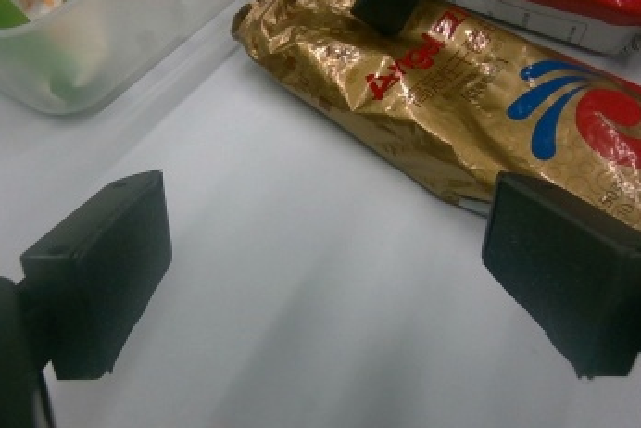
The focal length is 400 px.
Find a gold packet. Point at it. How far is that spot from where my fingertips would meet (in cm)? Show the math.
Where the fingertips would meet: pixel (319, 188), depth ≈ 10.8 cm
Gold packet: pixel (482, 102), depth ≈ 15.2 cm
Ahead = object depth − fingertip depth = 15.2 − 10.8 = 4.4 cm
Right of the fingertips ≈ 6.4 cm
Down from the fingertips ≈ -3.5 cm
Distance = √(ahead² + right² + down²) = √(4.4² + 6.4² + (-3.5)²) = 8.5 cm
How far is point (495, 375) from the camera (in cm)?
12.3
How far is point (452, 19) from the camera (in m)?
0.168
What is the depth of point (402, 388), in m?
0.122
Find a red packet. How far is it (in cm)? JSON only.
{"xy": [593, 6], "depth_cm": 17.8}
